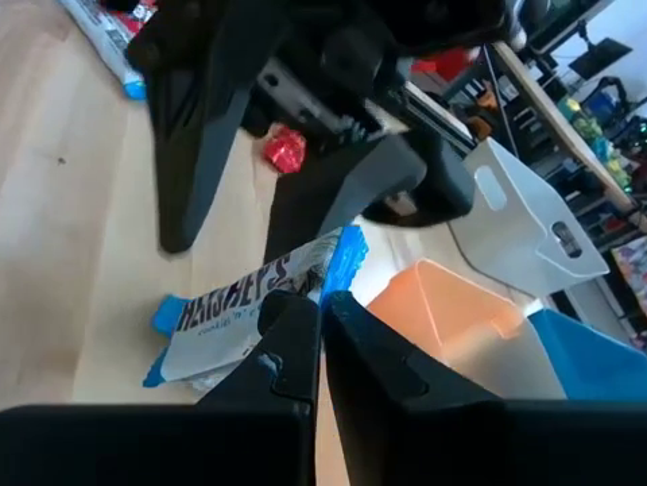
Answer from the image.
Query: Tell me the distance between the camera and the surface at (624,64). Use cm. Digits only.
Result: 346.5
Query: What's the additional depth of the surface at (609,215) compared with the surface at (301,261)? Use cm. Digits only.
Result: 312.8
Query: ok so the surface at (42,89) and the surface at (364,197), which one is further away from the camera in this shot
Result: surface at (42,89)
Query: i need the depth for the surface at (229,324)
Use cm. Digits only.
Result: 12.9
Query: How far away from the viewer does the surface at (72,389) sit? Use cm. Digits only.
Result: 15.1
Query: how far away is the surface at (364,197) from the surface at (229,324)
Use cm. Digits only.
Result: 6.8
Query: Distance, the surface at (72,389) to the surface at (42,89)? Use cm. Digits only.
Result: 15.6
